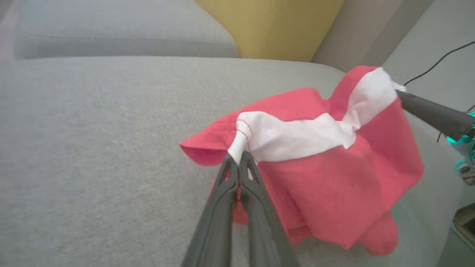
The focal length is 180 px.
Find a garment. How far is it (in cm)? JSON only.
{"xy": [332, 147], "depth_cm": 12.3}
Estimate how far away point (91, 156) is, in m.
0.152
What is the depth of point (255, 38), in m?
0.602
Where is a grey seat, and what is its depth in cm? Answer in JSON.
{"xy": [104, 188], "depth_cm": 13.8}
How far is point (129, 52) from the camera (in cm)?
42.2
